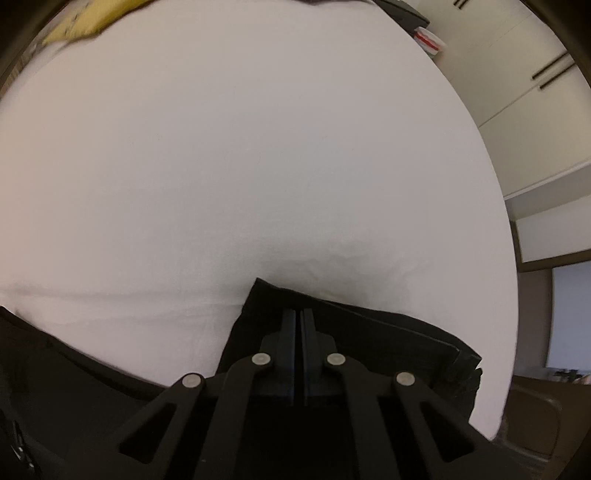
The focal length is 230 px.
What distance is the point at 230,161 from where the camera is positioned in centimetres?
18.3

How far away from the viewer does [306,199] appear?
0.619 ft

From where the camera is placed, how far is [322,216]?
0.189 m

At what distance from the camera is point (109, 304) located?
0.137m

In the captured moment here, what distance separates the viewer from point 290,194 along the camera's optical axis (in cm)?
18.7

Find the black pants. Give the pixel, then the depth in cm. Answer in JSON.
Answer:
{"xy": [369, 332], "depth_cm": 14.8}

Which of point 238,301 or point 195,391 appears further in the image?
point 238,301

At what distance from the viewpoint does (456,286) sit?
208 mm

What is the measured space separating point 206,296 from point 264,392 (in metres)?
0.102

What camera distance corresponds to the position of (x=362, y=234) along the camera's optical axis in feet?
0.635

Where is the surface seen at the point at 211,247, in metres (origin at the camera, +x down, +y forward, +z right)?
(-0.006, 0.165, -0.063)

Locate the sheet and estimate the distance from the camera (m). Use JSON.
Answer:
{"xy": [259, 148], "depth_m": 0.191}

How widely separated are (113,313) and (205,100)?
22.8cm

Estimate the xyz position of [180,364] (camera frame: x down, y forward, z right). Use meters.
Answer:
(0.082, 0.141, -0.085)

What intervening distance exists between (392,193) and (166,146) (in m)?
0.230

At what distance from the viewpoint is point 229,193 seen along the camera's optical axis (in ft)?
0.579

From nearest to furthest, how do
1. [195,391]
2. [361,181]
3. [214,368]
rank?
[195,391] → [214,368] → [361,181]

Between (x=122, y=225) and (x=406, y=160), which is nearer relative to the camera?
(x=122, y=225)

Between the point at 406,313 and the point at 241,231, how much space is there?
163 mm
